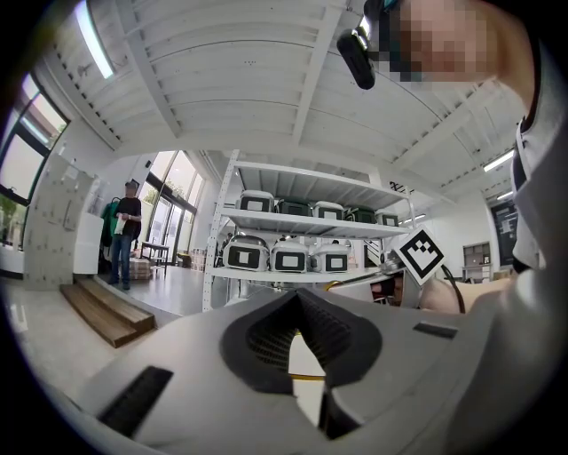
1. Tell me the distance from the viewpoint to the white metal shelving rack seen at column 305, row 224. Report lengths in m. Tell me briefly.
Approximately 1.11 metres.
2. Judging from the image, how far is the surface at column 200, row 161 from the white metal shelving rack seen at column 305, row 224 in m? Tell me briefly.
approx 4.86 metres
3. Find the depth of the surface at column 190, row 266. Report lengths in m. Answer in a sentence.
That's 3.80 metres.
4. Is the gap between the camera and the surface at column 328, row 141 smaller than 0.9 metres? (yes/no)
no
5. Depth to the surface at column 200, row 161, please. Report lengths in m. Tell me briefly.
3.91 metres.
